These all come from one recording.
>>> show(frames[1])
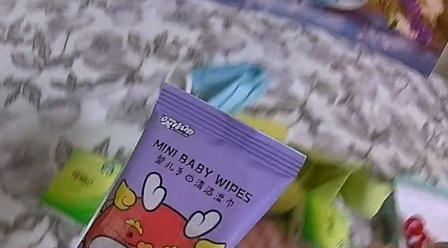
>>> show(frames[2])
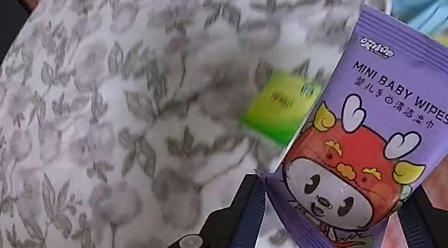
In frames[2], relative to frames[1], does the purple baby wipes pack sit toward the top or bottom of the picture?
top
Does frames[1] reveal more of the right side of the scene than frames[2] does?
yes
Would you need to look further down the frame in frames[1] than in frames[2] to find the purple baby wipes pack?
yes
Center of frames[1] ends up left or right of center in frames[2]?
right
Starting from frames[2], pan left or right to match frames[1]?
right
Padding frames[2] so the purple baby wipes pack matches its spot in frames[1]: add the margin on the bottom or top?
top
